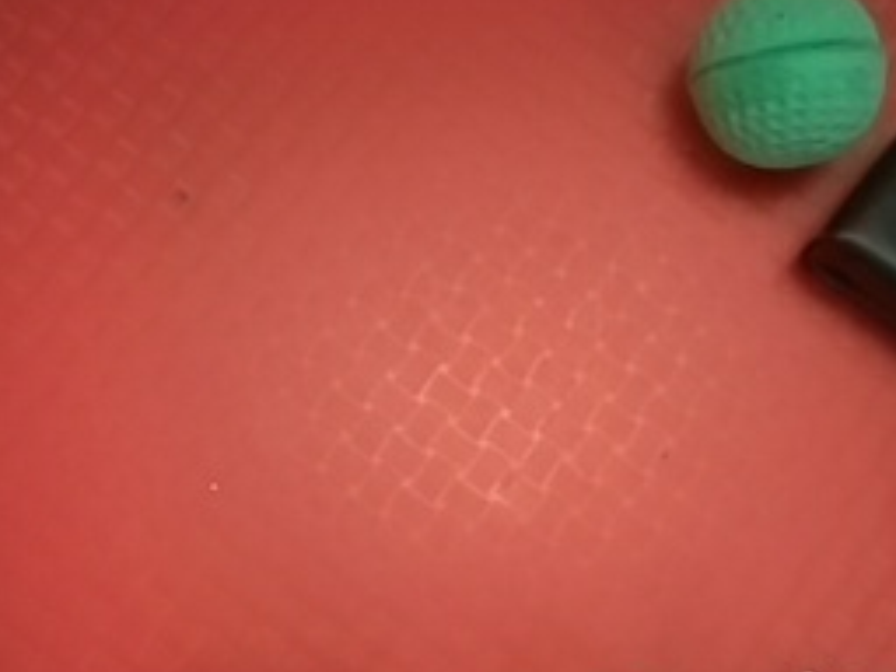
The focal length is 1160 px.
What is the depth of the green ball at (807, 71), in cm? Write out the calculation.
Physical size ≈ 4.3 cm
Endpoints: (691, 71), (883, 71)
Apparent size = 883 - 691 = 192 px
Distance = focal length × physical size / apparent size = 1160 × 4.3 / 192 = 26.0 cm
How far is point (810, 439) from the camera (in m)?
0.276
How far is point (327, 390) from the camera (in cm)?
26.7
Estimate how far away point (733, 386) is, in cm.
27.6
